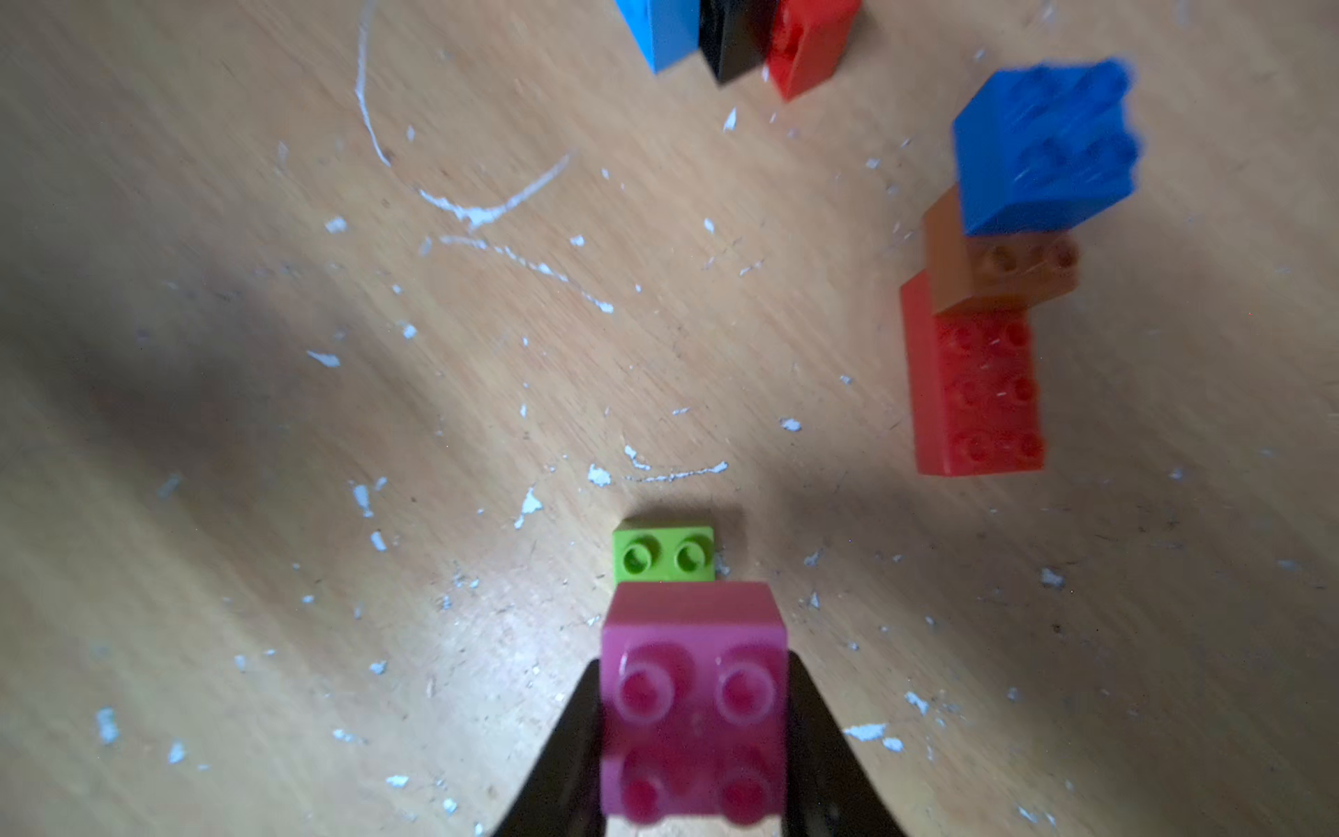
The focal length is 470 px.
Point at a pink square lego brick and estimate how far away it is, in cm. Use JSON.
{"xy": [694, 637], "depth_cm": 7.4}
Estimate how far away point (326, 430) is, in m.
0.17
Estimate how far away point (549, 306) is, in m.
0.17
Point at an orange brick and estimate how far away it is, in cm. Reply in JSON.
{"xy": [987, 271], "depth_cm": 13.1}
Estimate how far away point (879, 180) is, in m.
0.17
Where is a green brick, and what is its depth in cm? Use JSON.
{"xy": [653, 553], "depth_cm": 14.4}
